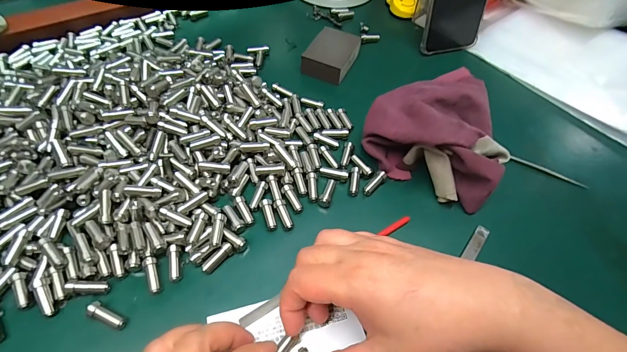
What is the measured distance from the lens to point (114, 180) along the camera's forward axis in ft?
0.907

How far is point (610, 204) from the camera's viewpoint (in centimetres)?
30.8

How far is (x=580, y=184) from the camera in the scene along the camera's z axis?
0.318m

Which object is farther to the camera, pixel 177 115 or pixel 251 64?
pixel 251 64

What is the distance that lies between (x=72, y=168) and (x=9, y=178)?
51 millimetres

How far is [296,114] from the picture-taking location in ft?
1.143

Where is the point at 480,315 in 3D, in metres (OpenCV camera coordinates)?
(0.086, 0.072, 0.173)

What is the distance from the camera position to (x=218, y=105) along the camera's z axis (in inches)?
12.90

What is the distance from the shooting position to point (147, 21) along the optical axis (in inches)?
17.05

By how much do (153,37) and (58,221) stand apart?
0.252 m

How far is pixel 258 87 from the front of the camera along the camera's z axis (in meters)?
0.361

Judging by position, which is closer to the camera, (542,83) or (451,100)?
(451,100)

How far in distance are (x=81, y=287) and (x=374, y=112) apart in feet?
0.890

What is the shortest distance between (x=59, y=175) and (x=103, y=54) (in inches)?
6.78

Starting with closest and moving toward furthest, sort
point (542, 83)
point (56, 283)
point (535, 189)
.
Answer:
point (56, 283), point (535, 189), point (542, 83)

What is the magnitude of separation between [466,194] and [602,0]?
0.986ft

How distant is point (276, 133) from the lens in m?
0.325

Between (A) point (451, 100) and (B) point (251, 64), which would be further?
(B) point (251, 64)

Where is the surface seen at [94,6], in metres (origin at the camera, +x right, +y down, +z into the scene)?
(-0.273, -0.212, 0.418)

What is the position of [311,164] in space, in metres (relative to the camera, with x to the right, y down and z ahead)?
(-0.002, -0.011, 0.315)

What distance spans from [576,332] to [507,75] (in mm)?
324

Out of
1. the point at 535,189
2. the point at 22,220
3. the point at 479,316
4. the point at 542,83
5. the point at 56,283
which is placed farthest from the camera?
the point at 542,83

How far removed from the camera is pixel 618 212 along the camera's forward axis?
305 mm
